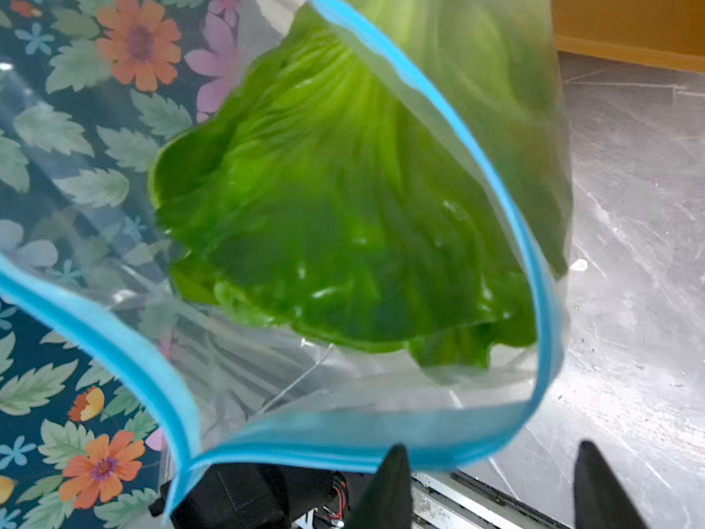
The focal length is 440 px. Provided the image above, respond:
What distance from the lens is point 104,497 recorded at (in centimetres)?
73.0

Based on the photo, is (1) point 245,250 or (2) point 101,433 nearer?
(1) point 245,250

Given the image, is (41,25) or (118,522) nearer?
(41,25)

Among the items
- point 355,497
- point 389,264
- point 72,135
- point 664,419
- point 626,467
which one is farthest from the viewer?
point 72,135

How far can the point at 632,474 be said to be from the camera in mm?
289

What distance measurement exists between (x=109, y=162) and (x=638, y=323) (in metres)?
0.615

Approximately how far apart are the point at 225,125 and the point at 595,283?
27.3 cm

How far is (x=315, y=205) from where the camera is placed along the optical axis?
11.3 cm

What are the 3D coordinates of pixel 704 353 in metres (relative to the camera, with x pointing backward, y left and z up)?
(-0.248, -0.231, -0.058)

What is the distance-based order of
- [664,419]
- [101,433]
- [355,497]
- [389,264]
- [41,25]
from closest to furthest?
1. [389,264]
2. [664,419]
3. [355,497]
4. [41,25]
5. [101,433]

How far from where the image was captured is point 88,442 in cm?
70.0

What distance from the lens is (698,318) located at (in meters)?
0.249

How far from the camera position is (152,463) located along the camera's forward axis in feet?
2.504

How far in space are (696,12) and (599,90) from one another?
7.8 centimetres

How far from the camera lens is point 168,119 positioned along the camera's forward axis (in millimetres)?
651

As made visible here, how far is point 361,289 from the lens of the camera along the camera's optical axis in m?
0.107

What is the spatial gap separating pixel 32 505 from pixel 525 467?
0.603m

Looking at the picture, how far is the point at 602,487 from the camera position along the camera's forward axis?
0.072 meters

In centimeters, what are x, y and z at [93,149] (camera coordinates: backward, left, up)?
(-61.4, 28.9, 13.1)

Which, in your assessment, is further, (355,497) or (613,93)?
(355,497)

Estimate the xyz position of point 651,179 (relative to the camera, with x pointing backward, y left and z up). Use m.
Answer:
(-0.263, -0.208, 0.054)

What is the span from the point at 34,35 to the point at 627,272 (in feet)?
2.061

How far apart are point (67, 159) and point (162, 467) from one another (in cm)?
42.4
